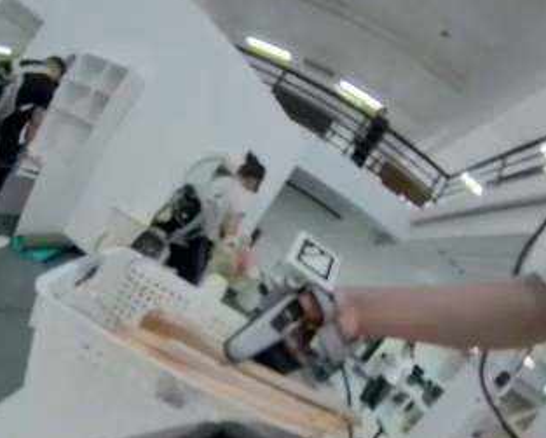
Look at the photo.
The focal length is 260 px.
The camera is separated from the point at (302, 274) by 31cm.
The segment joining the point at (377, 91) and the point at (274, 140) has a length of 379cm.
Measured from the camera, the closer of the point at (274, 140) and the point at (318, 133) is the point at (274, 140).
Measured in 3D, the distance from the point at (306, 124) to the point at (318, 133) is 23cm.
